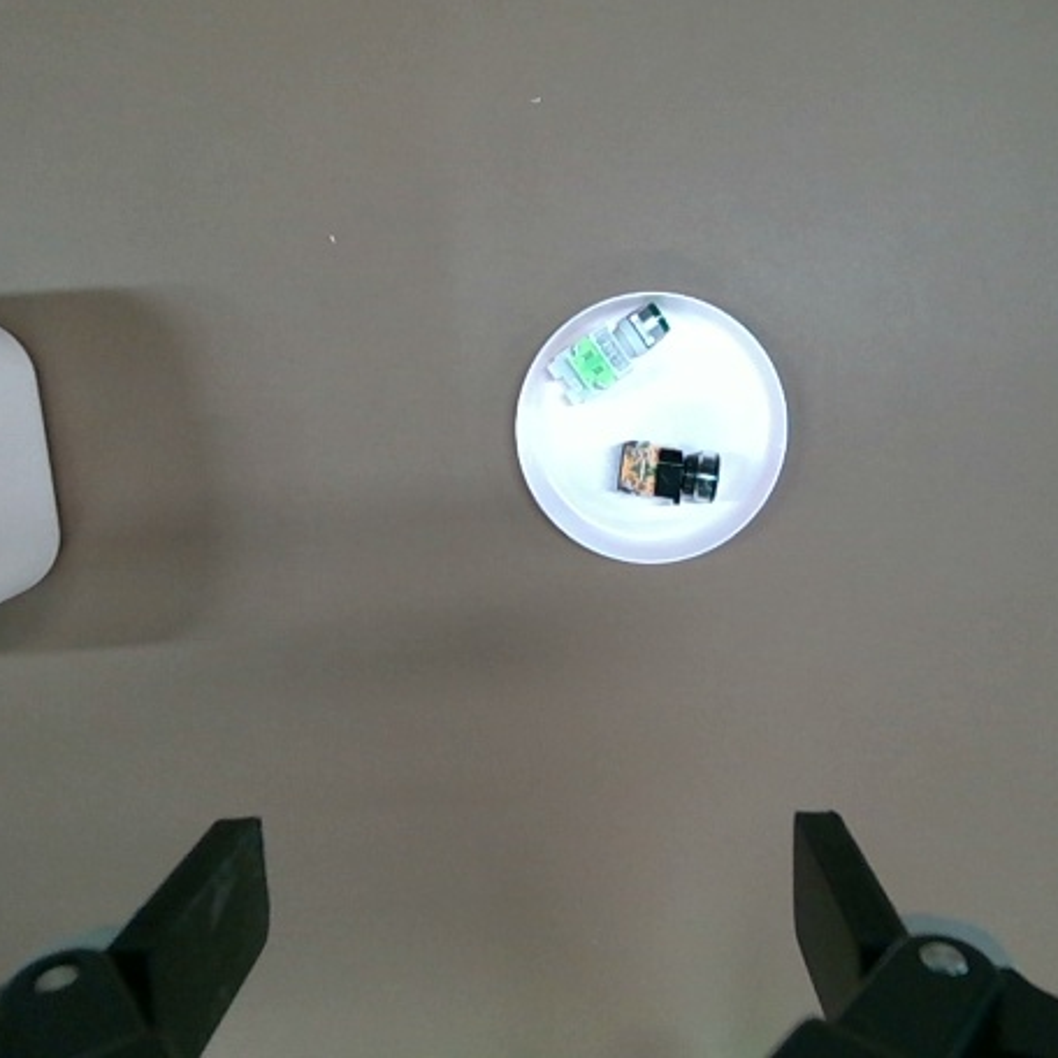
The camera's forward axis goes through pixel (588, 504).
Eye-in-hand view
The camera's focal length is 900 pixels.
With the camera at the origin and axes x right, y down, z forward, what are the coordinates of the switch in inches?
(2.1, -0.8, 24.0)
